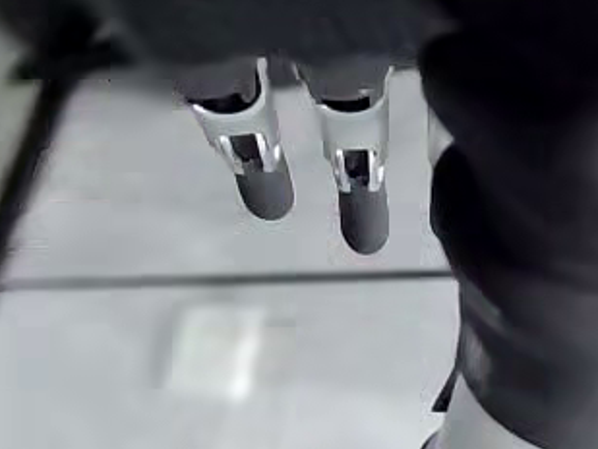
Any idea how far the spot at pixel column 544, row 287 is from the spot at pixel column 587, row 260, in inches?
Just about 0.3 inches.
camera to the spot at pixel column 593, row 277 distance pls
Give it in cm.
About 6.6 centimetres from the camera.
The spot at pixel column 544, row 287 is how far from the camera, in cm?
Depth: 7.1 centimetres.
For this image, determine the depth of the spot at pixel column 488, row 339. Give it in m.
It's 0.086 metres away.
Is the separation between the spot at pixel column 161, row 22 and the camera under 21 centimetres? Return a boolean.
True
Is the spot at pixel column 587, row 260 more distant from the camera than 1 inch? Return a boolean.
True
